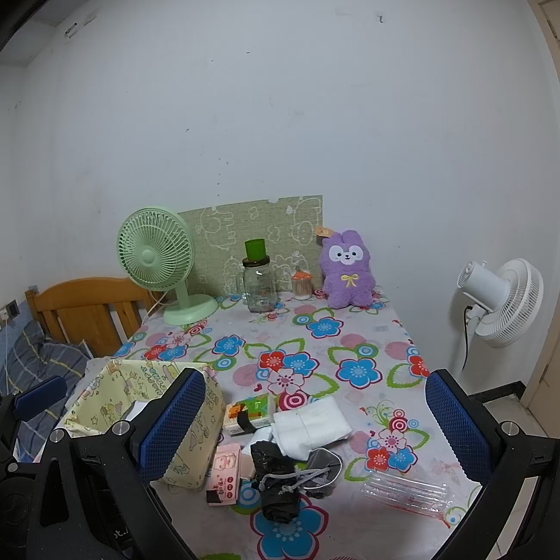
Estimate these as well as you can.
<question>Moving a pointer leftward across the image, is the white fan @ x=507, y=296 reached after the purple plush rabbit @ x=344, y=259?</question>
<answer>no</answer>
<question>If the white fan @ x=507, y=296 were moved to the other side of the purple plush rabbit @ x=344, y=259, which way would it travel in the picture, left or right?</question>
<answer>left</answer>
